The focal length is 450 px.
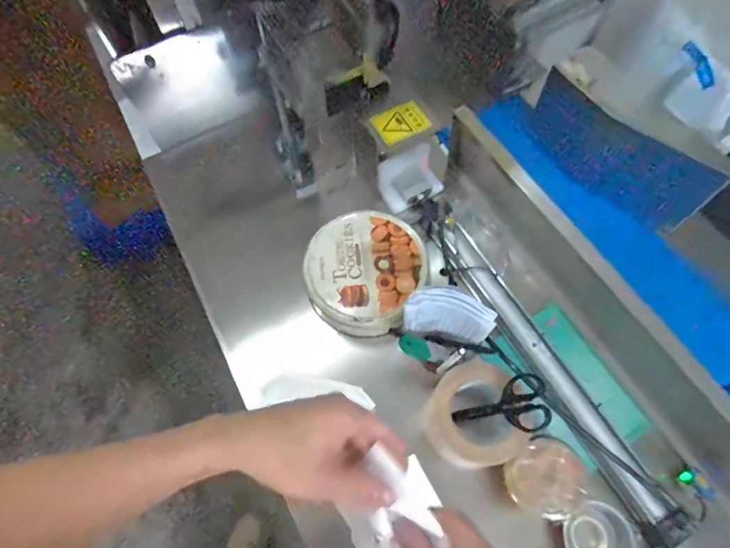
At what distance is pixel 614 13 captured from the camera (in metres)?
1.443

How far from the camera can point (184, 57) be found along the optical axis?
78.8 centimetres

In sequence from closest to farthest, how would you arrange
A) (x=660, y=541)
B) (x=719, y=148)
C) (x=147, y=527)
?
1. (x=147, y=527)
2. (x=660, y=541)
3. (x=719, y=148)

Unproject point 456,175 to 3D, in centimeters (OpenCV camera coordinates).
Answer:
(15.7, -16.8, 77.0)

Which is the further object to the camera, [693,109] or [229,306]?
[693,109]

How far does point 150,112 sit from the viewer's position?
2.809 ft

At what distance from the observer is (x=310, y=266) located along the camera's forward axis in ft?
2.173

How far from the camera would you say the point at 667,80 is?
138.8 cm

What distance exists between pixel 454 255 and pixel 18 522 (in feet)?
1.950

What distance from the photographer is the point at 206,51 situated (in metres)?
0.810

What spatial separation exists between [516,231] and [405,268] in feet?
0.753

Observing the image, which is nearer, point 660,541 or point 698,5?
point 660,541

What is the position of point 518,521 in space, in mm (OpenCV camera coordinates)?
(203, 327, 595)

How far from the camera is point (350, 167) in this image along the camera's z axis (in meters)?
0.828

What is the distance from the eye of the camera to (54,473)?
0.992 feet

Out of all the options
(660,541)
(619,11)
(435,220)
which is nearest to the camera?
(660,541)

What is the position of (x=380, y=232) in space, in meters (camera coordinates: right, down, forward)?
(0.024, -0.065, 0.702)

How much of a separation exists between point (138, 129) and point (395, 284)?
0.614 meters

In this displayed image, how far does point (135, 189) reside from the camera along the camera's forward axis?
1.764 ft

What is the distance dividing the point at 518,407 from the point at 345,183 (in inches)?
19.70

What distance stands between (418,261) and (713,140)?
1186mm

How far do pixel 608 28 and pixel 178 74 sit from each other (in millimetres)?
1399

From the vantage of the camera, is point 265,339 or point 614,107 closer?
point 265,339
